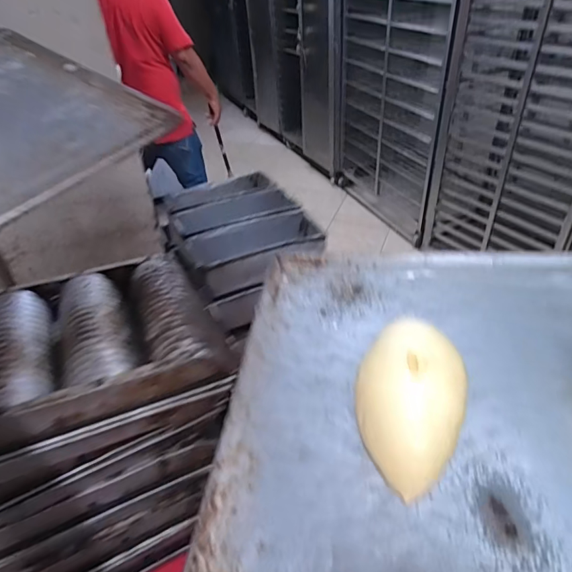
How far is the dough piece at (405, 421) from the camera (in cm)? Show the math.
Edges: (437, 329), (391, 488)
Actual size ≈ 11.5 cm
Size in the image = √((437 - 391)² + (488 - 329)²) = 166 px
Focal length ≈ 430 px
Distance from the camera = focal length × actual size / size in the image = 430 × 11.5 / 166 = 29.8 cm
